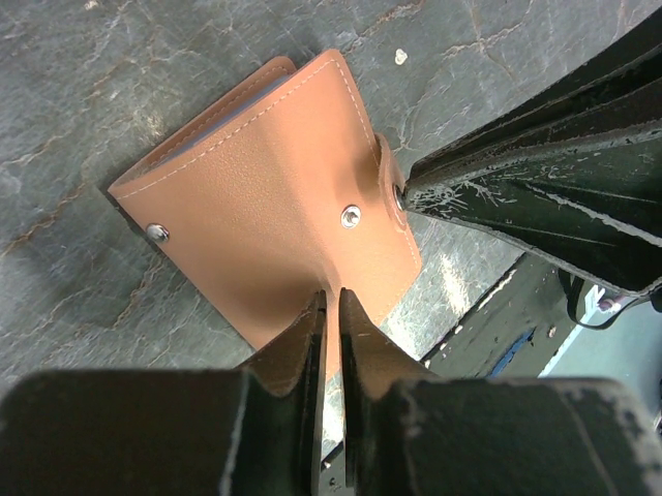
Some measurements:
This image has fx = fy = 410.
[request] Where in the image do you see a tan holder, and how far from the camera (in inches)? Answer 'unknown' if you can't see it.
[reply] (278,207), 5.0in
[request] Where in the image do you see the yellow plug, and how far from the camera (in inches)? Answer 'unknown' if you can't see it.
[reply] unknown
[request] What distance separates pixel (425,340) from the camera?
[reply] Around 8.9in
